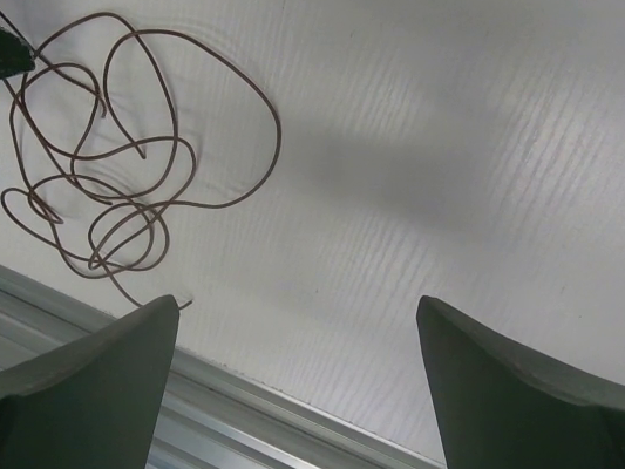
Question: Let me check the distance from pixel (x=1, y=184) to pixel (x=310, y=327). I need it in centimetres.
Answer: 20.8

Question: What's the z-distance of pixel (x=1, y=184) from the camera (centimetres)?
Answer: 27.4

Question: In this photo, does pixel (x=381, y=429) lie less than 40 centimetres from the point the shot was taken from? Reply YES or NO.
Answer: YES

